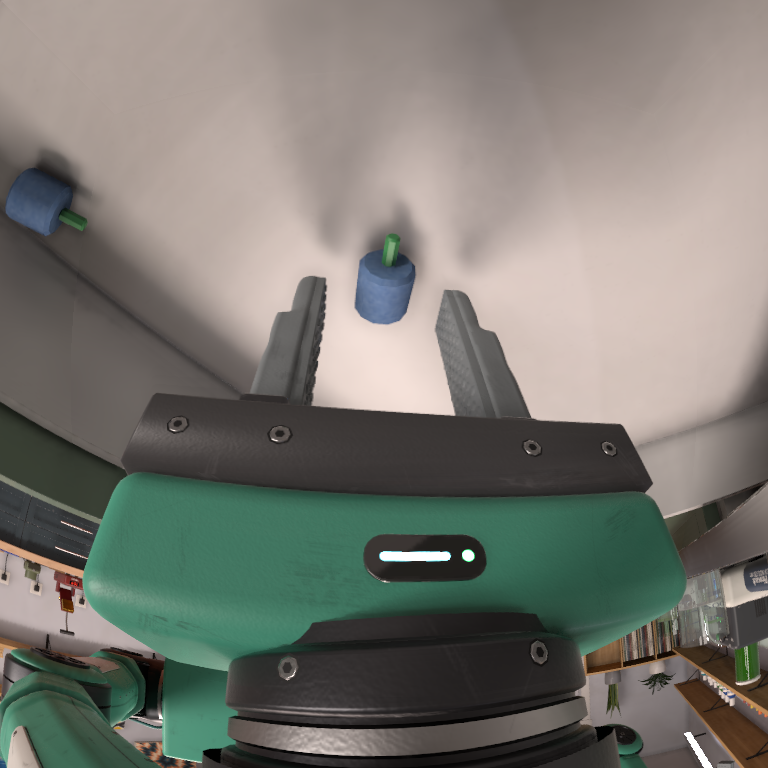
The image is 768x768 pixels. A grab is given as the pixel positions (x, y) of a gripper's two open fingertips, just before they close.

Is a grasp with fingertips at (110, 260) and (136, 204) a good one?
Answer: No

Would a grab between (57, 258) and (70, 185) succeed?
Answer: No

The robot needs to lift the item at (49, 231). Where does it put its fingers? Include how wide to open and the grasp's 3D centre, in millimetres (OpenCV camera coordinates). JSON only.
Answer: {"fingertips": [[7, 167], [112, 234]], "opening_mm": 66, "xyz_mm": [-142, -80, 119]}

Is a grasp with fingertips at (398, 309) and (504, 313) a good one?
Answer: No

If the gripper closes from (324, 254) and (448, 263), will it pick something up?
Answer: Yes

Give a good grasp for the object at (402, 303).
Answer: [[332, 257], [438, 270]]

